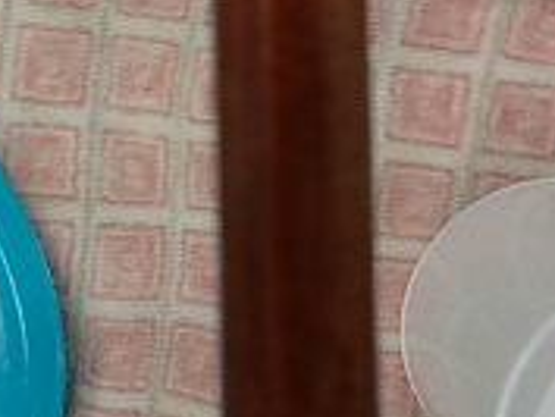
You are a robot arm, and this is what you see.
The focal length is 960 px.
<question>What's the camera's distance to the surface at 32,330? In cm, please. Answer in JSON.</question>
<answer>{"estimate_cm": 22.0}</answer>
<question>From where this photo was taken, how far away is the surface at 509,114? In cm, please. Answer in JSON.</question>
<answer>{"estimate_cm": 21.8}</answer>
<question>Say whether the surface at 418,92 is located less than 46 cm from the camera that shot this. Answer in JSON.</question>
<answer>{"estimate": true}</answer>
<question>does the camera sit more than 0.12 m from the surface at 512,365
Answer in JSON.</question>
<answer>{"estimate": true}</answer>
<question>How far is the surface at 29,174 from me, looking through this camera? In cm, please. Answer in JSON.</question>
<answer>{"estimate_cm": 21.8}</answer>
